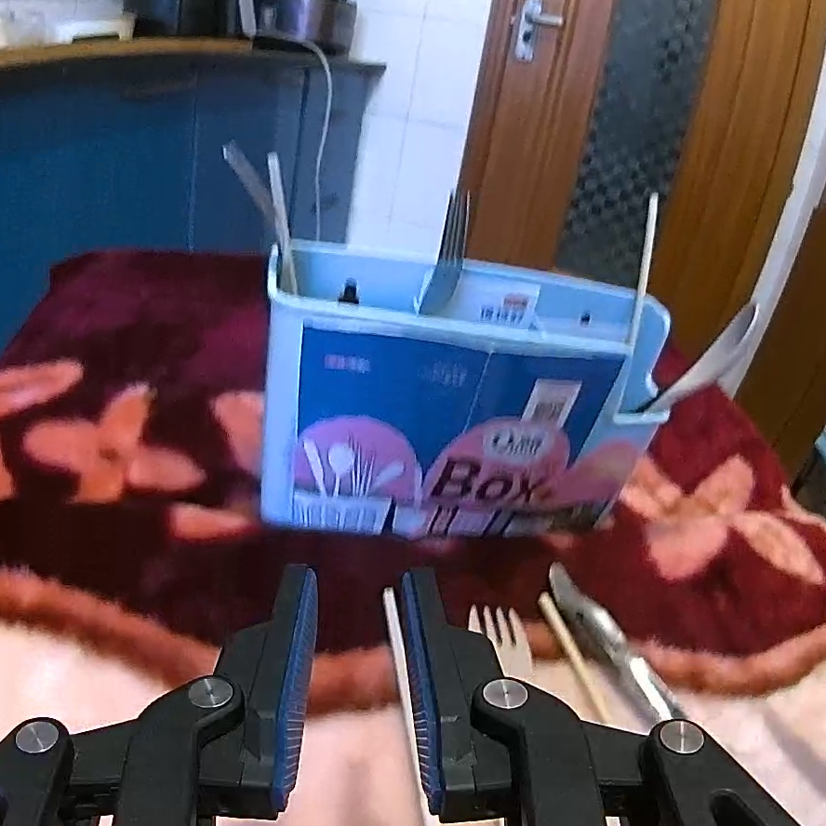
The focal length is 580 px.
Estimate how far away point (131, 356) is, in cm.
35.0
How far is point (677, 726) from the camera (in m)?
0.066
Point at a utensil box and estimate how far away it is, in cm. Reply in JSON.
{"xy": [487, 416], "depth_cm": 21.6}
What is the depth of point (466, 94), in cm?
129.6
